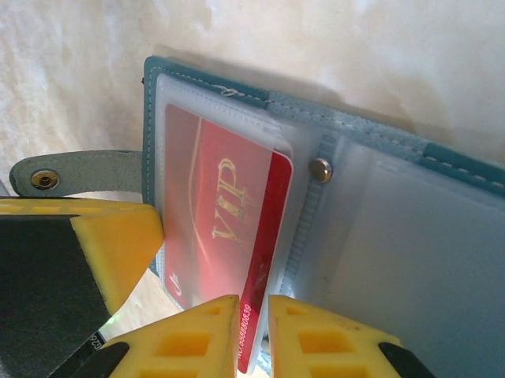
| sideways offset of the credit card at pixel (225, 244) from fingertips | 1 cm left |
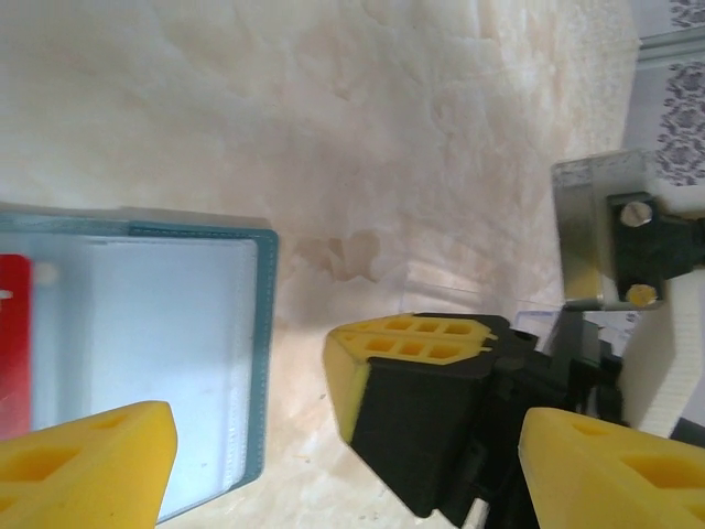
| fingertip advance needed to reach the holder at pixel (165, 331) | 5 cm |
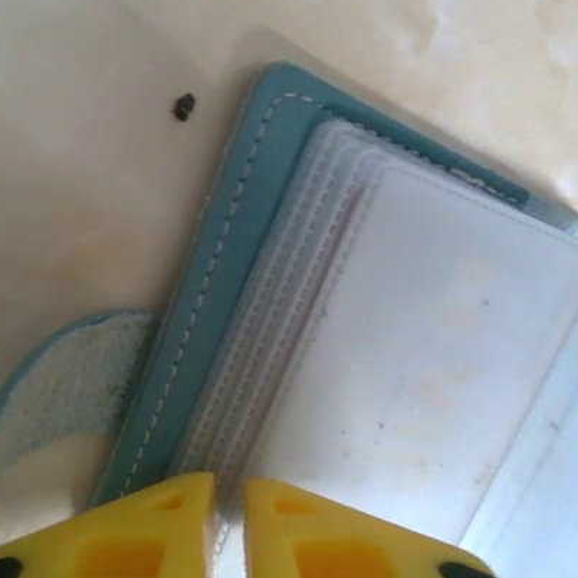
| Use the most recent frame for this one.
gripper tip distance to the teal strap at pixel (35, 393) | 4 cm |
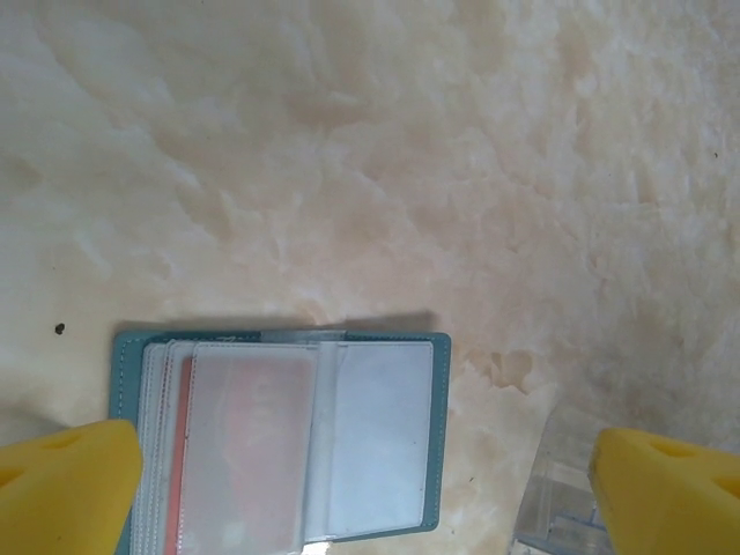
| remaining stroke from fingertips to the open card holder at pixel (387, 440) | 10 cm |
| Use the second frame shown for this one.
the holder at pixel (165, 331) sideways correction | 6 cm left |
